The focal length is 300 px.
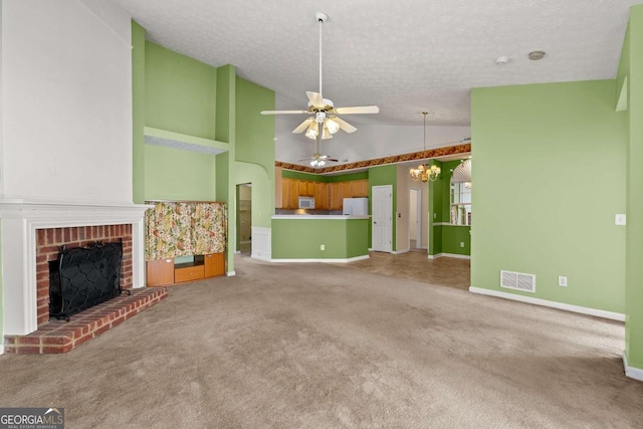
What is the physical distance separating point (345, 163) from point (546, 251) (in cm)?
655

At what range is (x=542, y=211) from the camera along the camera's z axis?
387 centimetres

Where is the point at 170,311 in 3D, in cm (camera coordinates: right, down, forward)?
(-174, 112, 340)

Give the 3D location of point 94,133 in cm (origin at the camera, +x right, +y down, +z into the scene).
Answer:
(-242, -87, 316)

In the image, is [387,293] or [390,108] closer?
[387,293]

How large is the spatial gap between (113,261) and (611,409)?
14.9ft

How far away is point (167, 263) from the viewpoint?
14.8 feet

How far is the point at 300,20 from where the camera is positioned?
11.0 feet

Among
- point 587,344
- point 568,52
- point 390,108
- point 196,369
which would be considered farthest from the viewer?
point 390,108

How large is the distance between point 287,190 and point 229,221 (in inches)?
175

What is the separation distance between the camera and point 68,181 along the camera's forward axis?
285cm

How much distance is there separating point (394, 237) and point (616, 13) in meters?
6.50

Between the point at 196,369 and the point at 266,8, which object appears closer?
the point at 196,369

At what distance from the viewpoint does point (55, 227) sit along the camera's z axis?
2.73m

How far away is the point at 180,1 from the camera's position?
3.26 metres

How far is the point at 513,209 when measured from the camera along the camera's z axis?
4.08m

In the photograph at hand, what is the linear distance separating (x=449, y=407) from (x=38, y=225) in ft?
11.3

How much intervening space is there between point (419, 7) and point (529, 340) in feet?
11.0

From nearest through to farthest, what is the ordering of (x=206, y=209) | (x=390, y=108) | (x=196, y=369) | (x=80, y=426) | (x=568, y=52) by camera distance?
(x=80, y=426), (x=196, y=369), (x=568, y=52), (x=206, y=209), (x=390, y=108)

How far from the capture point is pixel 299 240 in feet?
22.7

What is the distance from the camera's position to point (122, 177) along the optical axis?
3600 mm

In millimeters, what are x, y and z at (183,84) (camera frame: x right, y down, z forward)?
(-2234, -2095, 4789)

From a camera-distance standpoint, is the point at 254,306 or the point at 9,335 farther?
the point at 254,306
